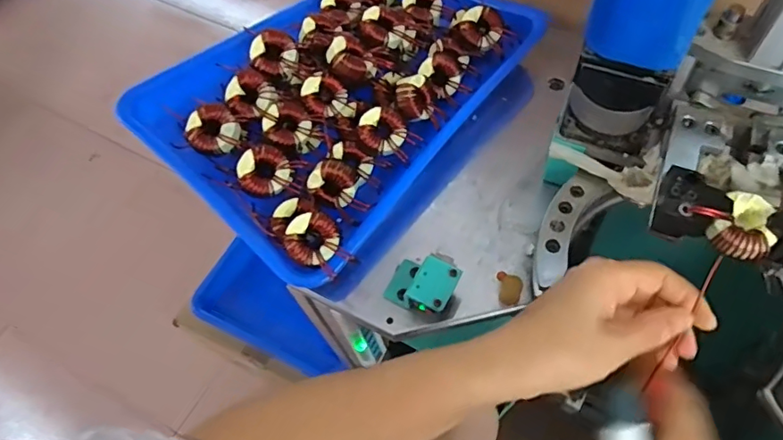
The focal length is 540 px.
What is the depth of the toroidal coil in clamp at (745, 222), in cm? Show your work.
Endpoints: (706, 236), (777, 236)
True span ~ 4.1 cm
Apparent span = 777 - 706 = 71 px
Distance from the camera = focal length * true span / apparent span = 540 * 4.1 / 71 = 31.2 cm
